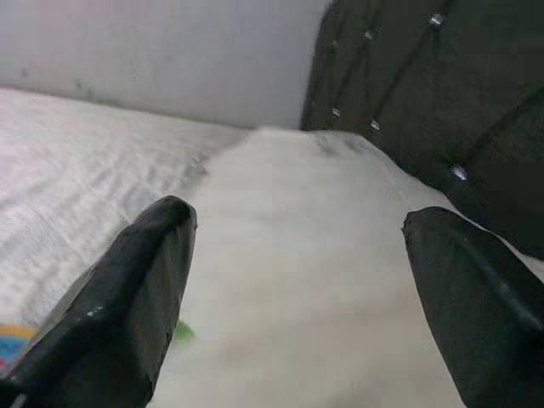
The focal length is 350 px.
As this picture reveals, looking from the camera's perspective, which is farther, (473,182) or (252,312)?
(473,182)

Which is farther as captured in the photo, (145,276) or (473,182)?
(473,182)

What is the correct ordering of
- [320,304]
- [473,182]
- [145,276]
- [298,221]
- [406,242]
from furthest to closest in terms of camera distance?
[473,182] > [298,221] > [320,304] > [406,242] > [145,276]

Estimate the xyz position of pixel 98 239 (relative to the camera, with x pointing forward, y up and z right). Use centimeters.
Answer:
(46.8, -5.2, -23.6)

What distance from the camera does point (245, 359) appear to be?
16.4 centimetres

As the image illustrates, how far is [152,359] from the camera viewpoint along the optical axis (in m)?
0.071

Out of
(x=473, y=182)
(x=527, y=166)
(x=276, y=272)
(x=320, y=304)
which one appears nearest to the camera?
(x=320, y=304)

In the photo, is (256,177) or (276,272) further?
(256,177)

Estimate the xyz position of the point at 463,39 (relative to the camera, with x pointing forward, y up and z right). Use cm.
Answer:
(46.2, 21.5, 25.3)

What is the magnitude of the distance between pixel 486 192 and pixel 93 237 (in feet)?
1.612

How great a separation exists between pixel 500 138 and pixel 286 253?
30.2cm

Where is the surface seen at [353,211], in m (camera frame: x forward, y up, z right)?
(0.259, -0.008, 0.060)

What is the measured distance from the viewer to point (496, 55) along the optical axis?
399 mm

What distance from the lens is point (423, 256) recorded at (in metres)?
0.093

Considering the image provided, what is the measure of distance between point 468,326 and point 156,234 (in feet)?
0.222

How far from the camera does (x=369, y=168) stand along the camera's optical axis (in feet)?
1.124

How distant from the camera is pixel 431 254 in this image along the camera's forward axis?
8.8cm

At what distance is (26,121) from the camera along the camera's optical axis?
931 millimetres

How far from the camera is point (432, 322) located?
88 millimetres

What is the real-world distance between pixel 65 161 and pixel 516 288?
0.798m

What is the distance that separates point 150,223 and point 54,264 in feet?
1.327

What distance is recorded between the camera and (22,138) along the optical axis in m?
0.800

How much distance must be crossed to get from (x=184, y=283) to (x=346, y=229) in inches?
6.39
